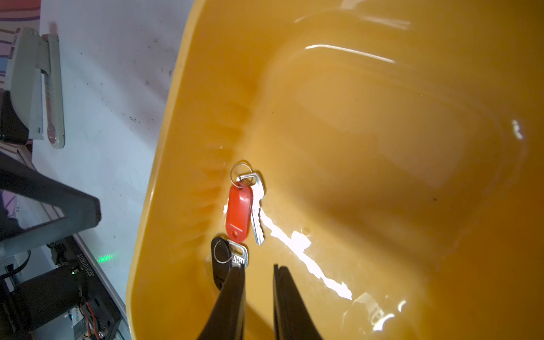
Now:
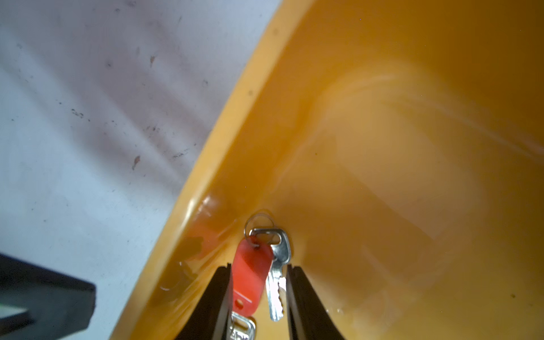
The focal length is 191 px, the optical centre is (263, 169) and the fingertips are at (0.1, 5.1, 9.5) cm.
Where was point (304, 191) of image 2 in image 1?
[267, 141]
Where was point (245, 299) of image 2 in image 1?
[238, 230]
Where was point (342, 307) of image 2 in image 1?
[305, 227]
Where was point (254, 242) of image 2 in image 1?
[238, 185]
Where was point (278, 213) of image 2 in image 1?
[253, 160]
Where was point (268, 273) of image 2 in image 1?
[251, 208]
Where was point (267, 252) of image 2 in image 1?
[249, 191]
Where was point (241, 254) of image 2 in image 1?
[232, 196]
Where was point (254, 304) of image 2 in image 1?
[244, 232]
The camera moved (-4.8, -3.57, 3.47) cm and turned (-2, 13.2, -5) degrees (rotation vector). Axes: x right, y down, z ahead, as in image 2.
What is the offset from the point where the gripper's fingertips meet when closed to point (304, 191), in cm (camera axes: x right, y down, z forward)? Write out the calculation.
In image 1: (267, 141)
Lens distortion: small
Corrected for the turn = (267, 141) rotated by (2, -13.2, 5) degrees = (225, 132)
Parallax in x = 225 - 304 = -79 px
Pixels from centre = 225 - 263 = -38 px
Depth = (focal length * move right - pixels from centre * move ahead) / parallax = (191 * (-4.8) - (-38) * 3.47) / (-79) = (-916.8 - (-131.86)) / (-79) = -784.94 / (-79) = 9.9 cm
Right of the camera = (x - centre x) * depth / focal length = (304 - 263) * 9.9 / 191 = 2.1 cm
Down from the camera = (y - centre y) * depth / focal length = (191 - 169) * 9.9 / 191 = 1.1 cm
From the fingertips = (right, down, depth) - fingertips = (2.1, 1.1, 9.9) - (0.1, 5.1, 9.5) = (2.0, -4.0, 0.4) cm
Between the fingers? no
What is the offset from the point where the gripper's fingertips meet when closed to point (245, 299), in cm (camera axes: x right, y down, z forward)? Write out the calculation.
In image 1: (238, 230)
Lens distortion: small
Corrected for the turn = (238, 230) rotated by (2, -13.2, 5) degrees = (186, 222)
Parallax in y = 222 - 299 = -77 px
Pixels from centre = 222 - 169 = 53 px
Depth = (focal length * move down - pixels from centre * move ahead) / parallax = (191 * (-3.57) - 53 * 3.47) / (-77) = (-681.87 - 183.91) / (-77) = -865.78 / (-77) = 11.2 cm
Right of the camera ~ -1.0 cm
Down from the camera ~ 7.1 cm
From the fingertips = (right, down, depth) - fingertips = (-1.0, 7.1, 11.2) - (0.1, 5.1, 9.5) = (-1.1, 2.0, 1.7) cm
Between the fingers? no
